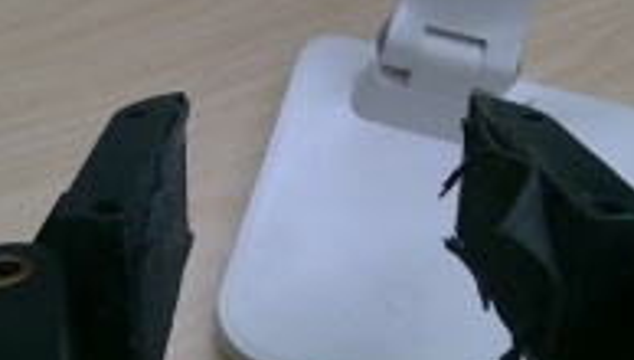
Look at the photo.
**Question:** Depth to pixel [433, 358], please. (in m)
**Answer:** 0.174 m.

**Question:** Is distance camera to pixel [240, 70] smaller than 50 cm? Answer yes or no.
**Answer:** Yes.

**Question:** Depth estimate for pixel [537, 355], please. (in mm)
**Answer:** 88 mm.

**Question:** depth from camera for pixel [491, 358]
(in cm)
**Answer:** 17.6 cm.

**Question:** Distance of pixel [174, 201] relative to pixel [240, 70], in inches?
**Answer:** 6.3 in.

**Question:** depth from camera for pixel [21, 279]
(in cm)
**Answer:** 6.8 cm.

